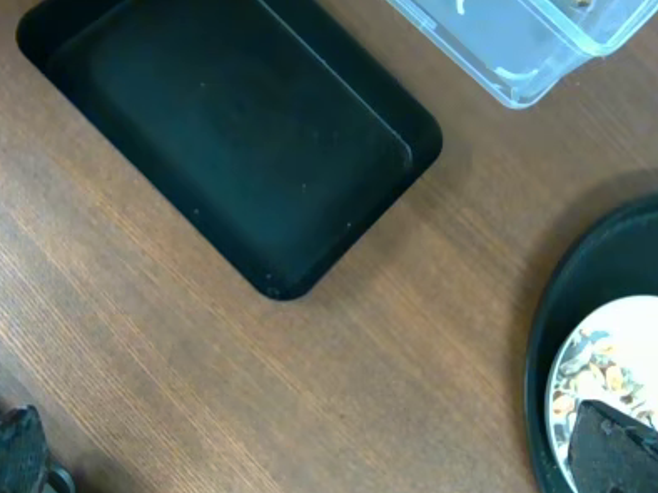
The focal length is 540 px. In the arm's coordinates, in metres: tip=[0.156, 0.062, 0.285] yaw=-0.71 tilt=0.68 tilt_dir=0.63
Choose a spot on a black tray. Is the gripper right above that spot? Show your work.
Black tray: pixel (214, 72)
Spot straight below the gripper: (231, 374)
Offset right in the picture ≈ -0.023 m
Offset up in the picture ≈ 0.227 m
Picture right, in the arm's axes = (cos(yaw), sin(yaw)) = (cos(-0.71), sin(-0.71)) = (0.758, -0.652)
Picture up, in the arm's axes = (-sin(yaw), cos(yaw)) = (0.652, 0.758)
Move = offset right × picture right + offset up × picture up = -0.023 × (0.758, -0.652) + 0.227 × (0.652, 0.758) = (0.131, 0.187) m
Target = tip + move = (0.156, 0.062) + (0.131, 0.187) = (0.287, 0.249) m
Distance to move = √(0.131² + 0.187²) = 0.228 m
Lined up (within 0.02 m)? 0.228 ≥ 0.02, so no
